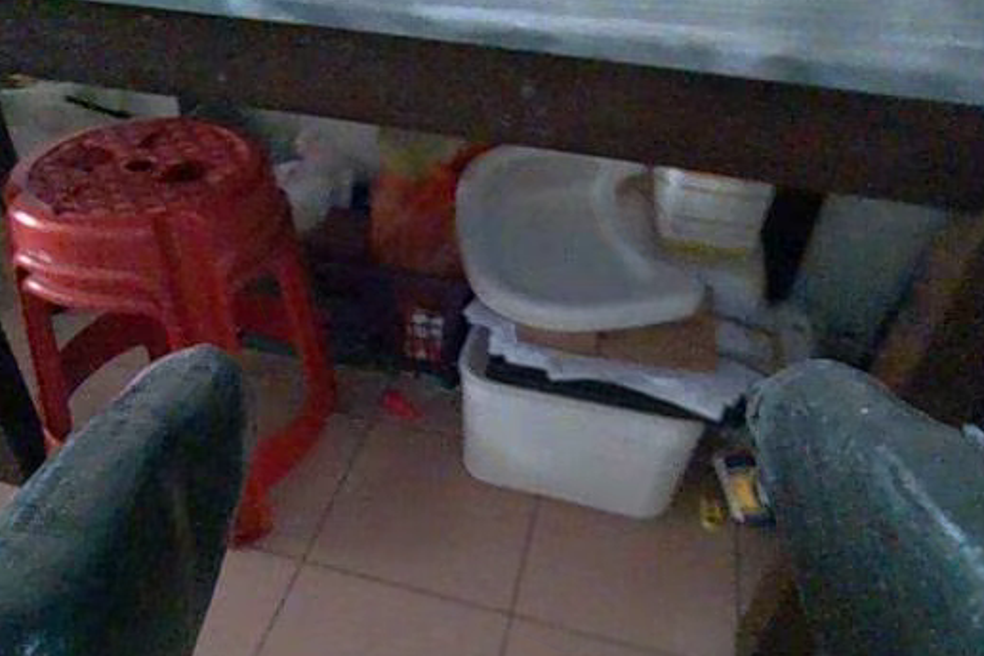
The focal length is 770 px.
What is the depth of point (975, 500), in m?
0.07
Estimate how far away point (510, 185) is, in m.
1.17
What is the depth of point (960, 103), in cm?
45.4
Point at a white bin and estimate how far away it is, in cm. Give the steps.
Position in the image: (603, 458)
Endpoints: (463, 396), (674, 486)
Span in pixels = sqrt((674 - 463)**2 + (486 - 396)**2) = 229 px
Real span ~ 30.1 cm
Distance from the camera = focal length * real span / span in pixels = 770 * 30.1 / 229 = 101.2 cm
